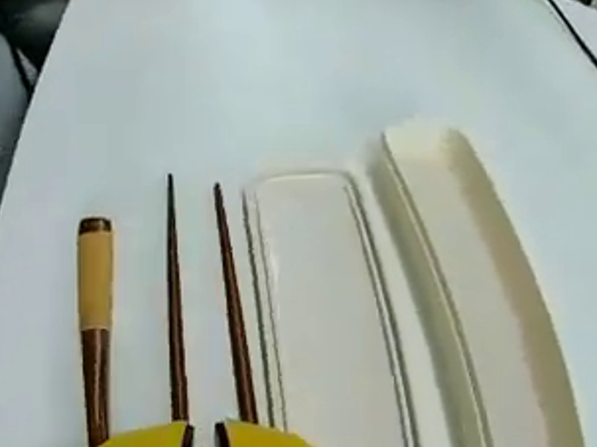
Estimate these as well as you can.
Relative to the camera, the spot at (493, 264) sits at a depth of 7.4 in.
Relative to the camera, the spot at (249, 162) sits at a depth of 8.3 in.
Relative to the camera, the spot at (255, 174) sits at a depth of 8.2 in.
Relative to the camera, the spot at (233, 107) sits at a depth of 9.2 in.
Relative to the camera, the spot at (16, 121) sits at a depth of 8.6 in.
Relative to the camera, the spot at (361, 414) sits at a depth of 5.9 in.
